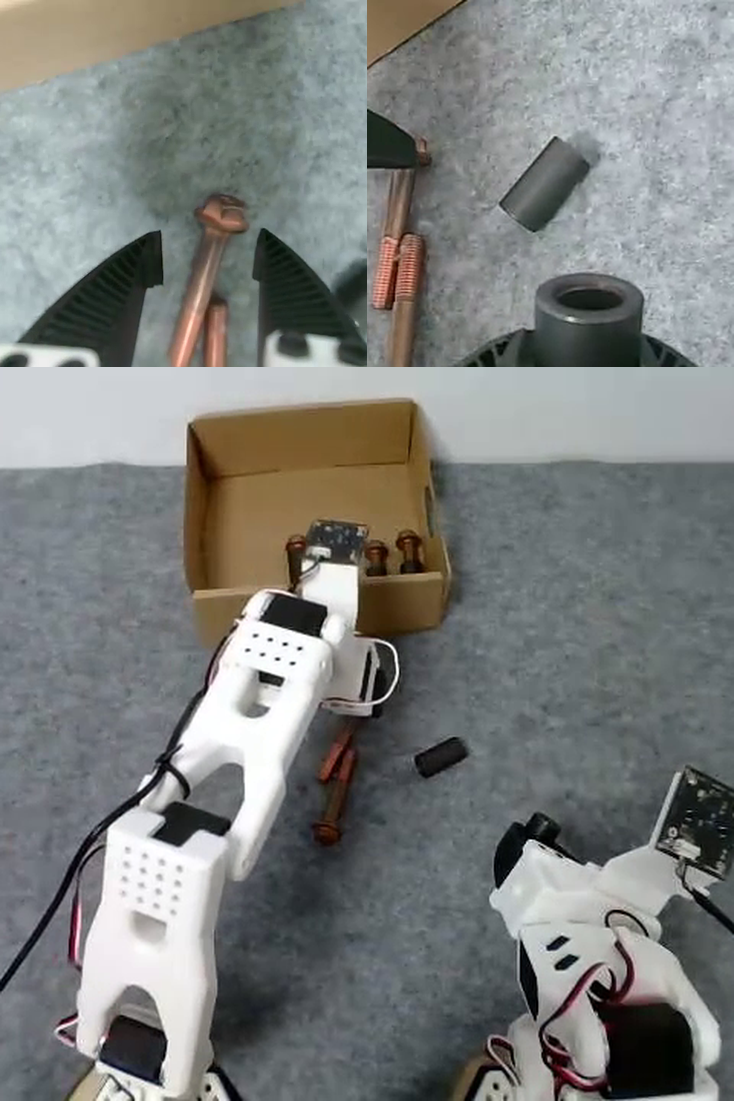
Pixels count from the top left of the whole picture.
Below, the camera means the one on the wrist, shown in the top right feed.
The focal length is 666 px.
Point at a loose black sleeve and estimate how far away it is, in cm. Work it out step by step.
Pixel: (543, 183)
Edge pixels: (516, 221), (575, 151)
Apparent size = sqrt((575 - 516)**2 + (221 - 151)**2) = 92 px
Physical size ~ 3.4 cm
Depth = focal length * physical size / apparent size = 666 * 3.4 / 92 = 24.6 cm
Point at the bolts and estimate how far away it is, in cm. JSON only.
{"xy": [400, 275], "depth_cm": 26.8}
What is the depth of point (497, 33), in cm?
30.0
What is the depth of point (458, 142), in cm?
29.0
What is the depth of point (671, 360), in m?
0.12
